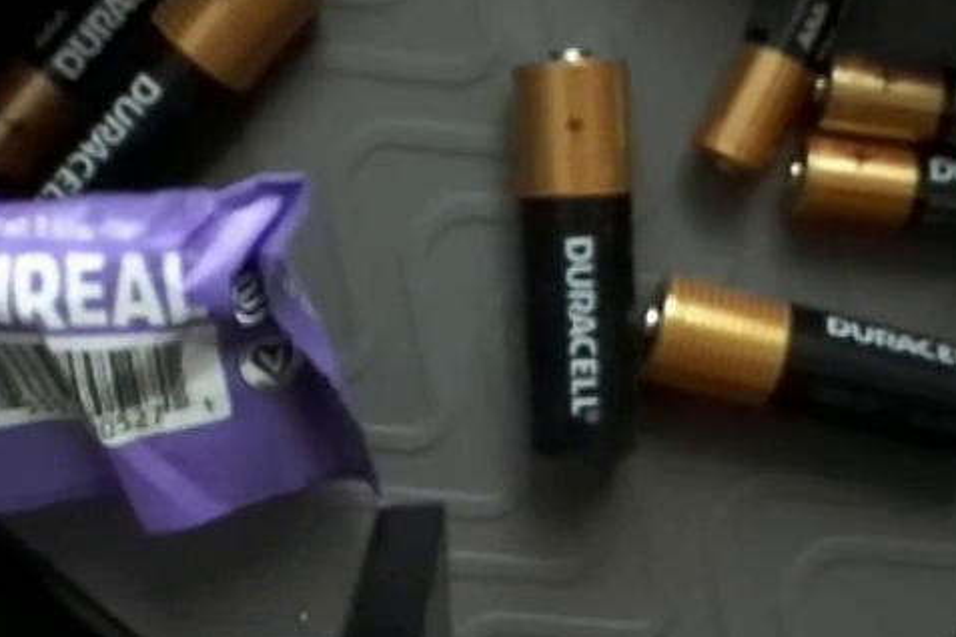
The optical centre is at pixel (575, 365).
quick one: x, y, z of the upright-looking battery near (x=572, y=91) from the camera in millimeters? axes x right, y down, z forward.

(0, -32, 172)

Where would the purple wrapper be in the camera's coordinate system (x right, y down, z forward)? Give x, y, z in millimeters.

(-50, -1, 157)

